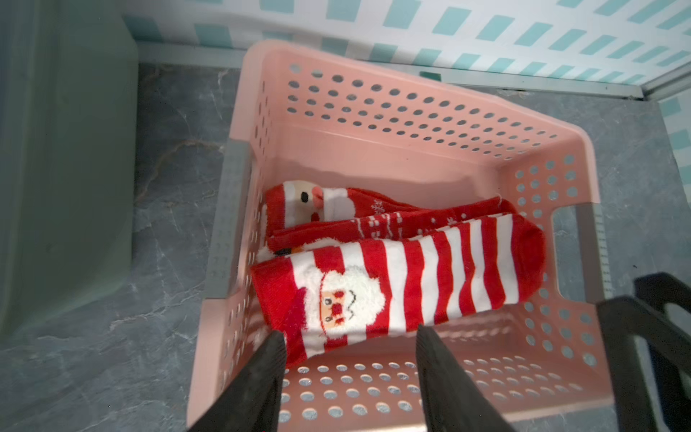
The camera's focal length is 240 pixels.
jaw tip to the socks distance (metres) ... 0.086
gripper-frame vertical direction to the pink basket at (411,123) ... up
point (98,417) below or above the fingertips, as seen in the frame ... below
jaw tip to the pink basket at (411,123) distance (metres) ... 0.184
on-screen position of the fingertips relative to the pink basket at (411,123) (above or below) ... below
